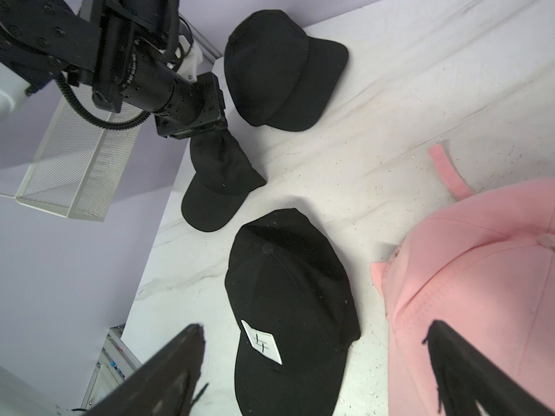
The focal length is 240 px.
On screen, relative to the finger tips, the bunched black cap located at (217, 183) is higher.
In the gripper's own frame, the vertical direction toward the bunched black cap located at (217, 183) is down.
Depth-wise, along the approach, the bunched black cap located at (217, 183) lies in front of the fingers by 12.8 in.
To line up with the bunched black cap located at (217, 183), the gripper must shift left.
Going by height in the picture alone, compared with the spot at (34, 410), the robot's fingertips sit higher.
